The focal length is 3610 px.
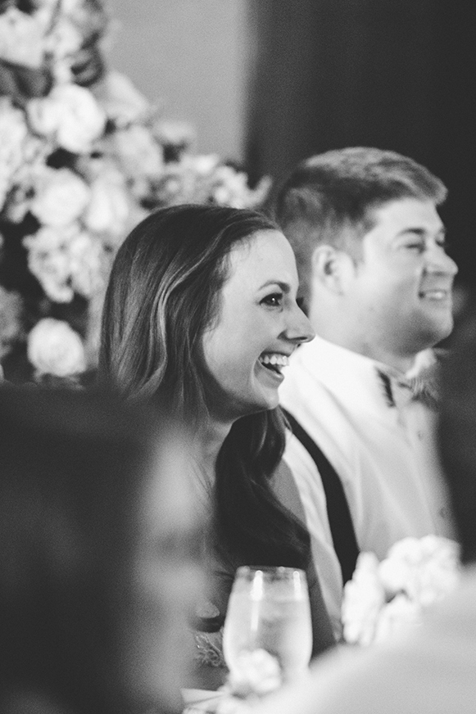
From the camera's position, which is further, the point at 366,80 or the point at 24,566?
the point at 366,80

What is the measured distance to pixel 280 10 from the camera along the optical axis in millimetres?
9423

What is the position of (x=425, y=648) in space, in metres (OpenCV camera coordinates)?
(0.12, 0.19, 2.35)

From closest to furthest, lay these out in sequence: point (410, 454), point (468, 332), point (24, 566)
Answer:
1. point (24, 566)
2. point (468, 332)
3. point (410, 454)

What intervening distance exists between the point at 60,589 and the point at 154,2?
6.71 metres

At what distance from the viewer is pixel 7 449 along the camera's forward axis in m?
2.31

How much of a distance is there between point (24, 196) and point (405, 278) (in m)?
0.76

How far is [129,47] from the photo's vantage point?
8.85m

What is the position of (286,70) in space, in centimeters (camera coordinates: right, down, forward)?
(13, -76, 951)

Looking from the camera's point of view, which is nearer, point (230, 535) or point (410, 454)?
point (230, 535)

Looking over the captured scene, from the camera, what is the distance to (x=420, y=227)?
23.0 feet

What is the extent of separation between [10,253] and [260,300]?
1.41 metres

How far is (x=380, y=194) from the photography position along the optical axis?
7009mm

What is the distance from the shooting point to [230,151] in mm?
9298

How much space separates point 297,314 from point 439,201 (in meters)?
1.64

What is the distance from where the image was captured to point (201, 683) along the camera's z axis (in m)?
4.73

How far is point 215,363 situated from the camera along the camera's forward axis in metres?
5.41

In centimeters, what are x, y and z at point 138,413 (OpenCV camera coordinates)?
(-7, 4, 240)

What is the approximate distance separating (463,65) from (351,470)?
375cm

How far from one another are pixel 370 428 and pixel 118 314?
1.30m

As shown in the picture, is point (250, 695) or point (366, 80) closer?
point (250, 695)

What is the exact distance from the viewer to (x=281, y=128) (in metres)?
9.47

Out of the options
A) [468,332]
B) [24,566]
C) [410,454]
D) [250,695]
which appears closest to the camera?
[24,566]
